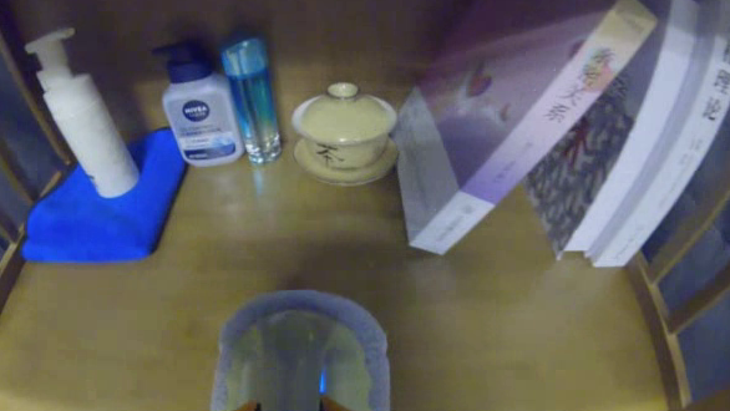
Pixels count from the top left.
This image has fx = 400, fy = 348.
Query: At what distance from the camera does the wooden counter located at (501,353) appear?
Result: I'd estimate 22.0 centimeters.
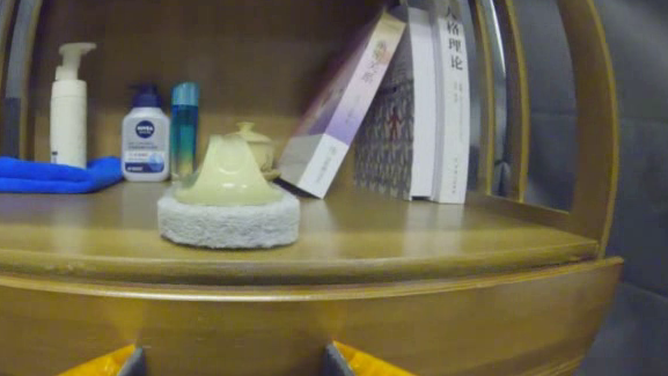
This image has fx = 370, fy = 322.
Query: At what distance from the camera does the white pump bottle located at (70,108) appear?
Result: I'd estimate 33.6 centimeters.
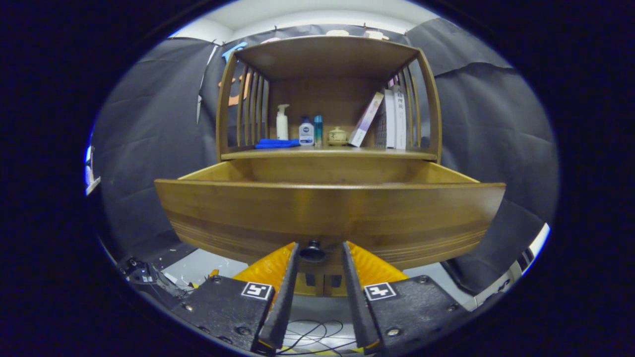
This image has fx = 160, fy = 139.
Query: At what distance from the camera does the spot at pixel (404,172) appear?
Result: I'd estimate 40.8 centimeters.
